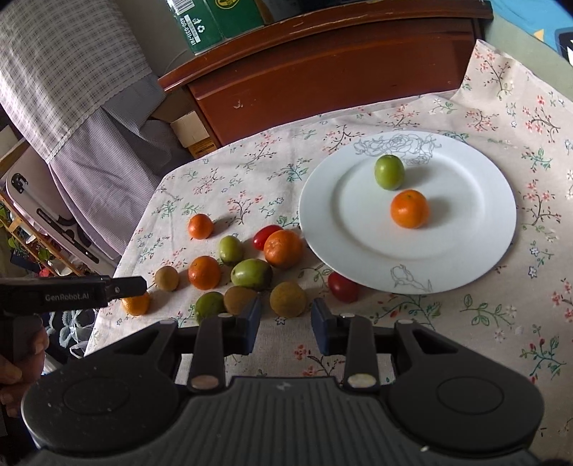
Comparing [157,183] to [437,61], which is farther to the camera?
[157,183]

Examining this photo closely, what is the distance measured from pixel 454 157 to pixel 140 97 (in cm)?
63.3

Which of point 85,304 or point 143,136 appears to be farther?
point 143,136

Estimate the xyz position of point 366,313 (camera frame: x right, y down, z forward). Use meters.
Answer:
(0.060, 0.052, 0.181)

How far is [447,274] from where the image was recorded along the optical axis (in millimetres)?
160

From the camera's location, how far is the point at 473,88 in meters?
0.254

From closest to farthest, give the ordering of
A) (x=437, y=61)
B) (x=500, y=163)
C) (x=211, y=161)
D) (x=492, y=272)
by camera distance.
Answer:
(x=492, y=272)
(x=500, y=163)
(x=437, y=61)
(x=211, y=161)

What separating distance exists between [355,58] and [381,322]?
323 mm

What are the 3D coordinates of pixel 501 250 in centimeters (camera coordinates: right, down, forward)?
(16.2, 0.6, 14.9)

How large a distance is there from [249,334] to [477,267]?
16.0cm

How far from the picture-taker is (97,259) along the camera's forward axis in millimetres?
743

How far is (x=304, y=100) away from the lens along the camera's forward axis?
1.143 feet

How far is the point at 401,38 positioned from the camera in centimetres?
24.8

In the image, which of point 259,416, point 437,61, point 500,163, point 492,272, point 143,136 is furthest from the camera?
point 143,136

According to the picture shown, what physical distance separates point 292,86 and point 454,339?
35.6 cm

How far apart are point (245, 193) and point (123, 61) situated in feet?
1.636

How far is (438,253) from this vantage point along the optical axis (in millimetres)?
179

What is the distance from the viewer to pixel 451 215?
195 mm

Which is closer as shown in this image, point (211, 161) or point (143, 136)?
point (211, 161)

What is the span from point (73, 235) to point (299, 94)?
2.565 feet

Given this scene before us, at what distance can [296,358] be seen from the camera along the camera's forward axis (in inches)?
6.98

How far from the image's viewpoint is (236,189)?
34.5 cm

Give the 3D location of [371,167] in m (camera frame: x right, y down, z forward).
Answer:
(0.094, -0.079, 0.267)
